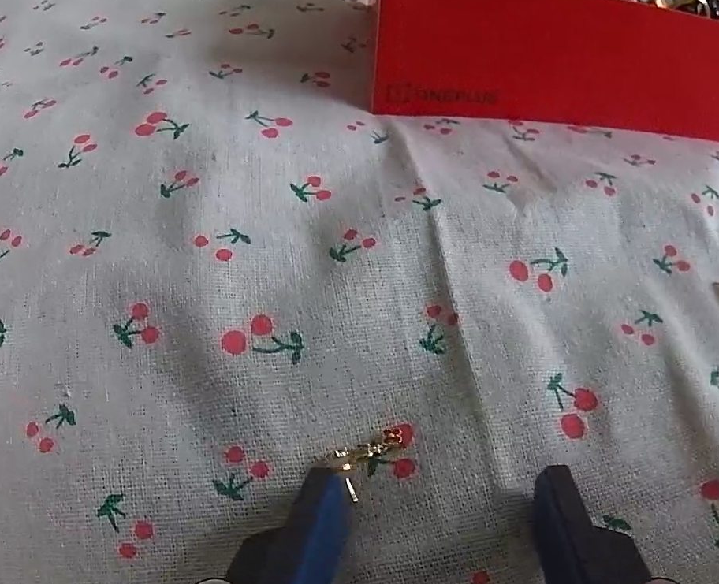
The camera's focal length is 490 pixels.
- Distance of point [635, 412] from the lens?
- 12.8 cm.
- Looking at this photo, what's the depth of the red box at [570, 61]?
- 18.6 cm.
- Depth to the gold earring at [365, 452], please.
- 12.2 cm.
